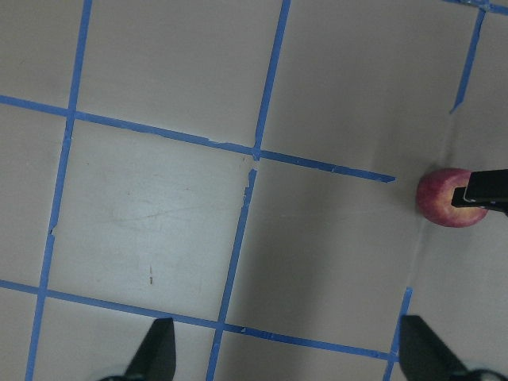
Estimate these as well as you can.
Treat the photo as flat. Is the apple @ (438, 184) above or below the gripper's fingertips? above
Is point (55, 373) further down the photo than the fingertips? yes
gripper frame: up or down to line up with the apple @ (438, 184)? up
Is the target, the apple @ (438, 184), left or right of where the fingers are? right
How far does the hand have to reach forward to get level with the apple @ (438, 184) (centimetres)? 27.6
